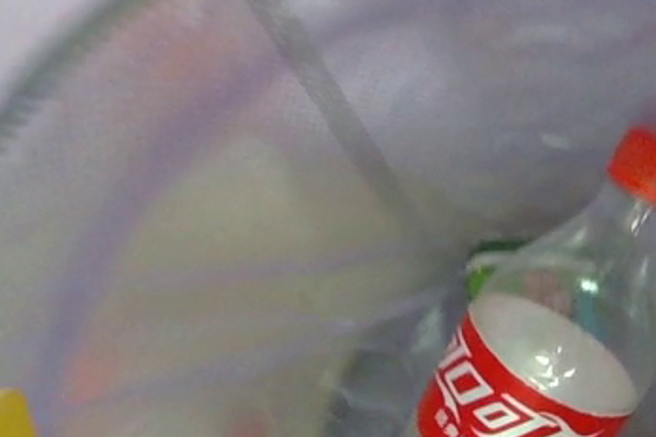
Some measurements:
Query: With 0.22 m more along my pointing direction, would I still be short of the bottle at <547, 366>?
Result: No.
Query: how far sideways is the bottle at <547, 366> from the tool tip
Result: 0.066 m to the right.
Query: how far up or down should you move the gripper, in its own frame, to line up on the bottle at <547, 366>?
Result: 0.094 m down.
